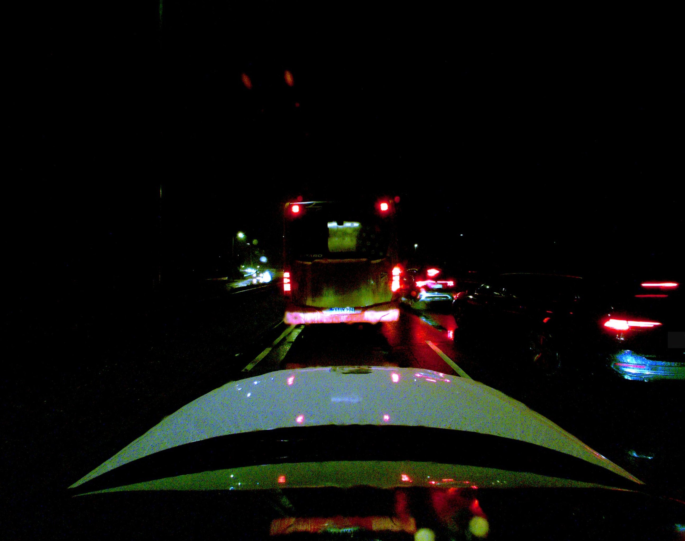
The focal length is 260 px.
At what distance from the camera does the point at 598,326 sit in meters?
3.00

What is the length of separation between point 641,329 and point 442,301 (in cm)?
729

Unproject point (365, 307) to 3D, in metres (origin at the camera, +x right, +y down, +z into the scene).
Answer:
(0.39, 0.81, 5.48)

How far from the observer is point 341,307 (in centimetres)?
549

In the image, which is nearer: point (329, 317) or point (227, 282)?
point (329, 317)

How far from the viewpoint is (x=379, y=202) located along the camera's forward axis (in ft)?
18.4

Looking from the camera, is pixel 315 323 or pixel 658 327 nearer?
pixel 658 327

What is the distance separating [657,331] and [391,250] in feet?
12.5

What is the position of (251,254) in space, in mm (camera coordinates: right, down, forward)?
(-22696, -3333, 60829)

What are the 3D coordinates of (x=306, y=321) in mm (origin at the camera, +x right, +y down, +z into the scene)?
(-868, 1103, 5484)

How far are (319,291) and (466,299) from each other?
3467 millimetres

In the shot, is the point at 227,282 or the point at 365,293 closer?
the point at 365,293

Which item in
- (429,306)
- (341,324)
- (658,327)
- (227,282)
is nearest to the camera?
(658,327)

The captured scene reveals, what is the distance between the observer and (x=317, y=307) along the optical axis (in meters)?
5.51

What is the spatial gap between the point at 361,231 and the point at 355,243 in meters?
0.29

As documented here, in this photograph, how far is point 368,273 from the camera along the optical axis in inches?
217

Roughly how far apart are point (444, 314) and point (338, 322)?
4528 mm

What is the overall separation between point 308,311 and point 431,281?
618 centimetres

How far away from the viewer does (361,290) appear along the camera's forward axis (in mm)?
5467

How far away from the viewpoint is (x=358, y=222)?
5.48 m

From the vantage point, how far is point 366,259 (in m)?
5.53

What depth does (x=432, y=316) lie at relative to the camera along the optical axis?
26.6 feet

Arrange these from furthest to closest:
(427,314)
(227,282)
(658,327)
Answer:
(227,282)
(427,314)
(658,327)
